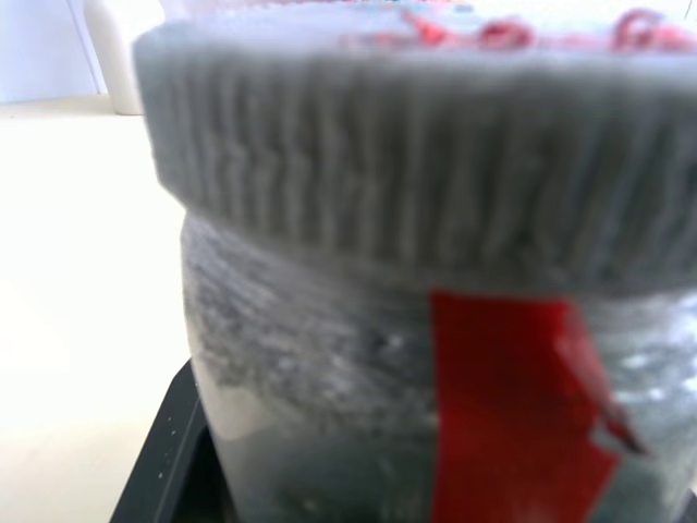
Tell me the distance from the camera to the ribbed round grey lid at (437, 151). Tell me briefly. Depth: 54 millimeters.
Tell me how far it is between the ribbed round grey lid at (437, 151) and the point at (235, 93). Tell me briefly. About 35 millimeters.
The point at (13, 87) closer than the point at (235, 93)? No.
